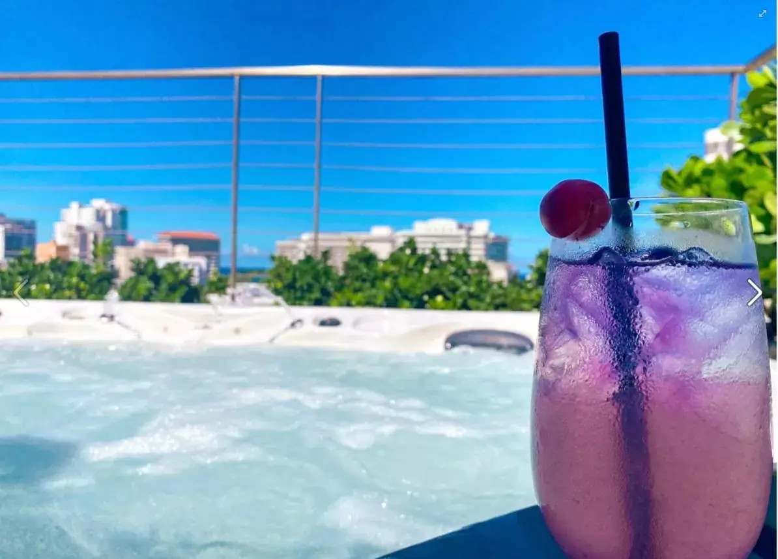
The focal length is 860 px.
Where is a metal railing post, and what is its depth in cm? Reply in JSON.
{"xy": [236, 184], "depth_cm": 393.9}
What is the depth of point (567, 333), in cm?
149.4
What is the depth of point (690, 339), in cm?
146.8
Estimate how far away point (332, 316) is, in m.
3.092
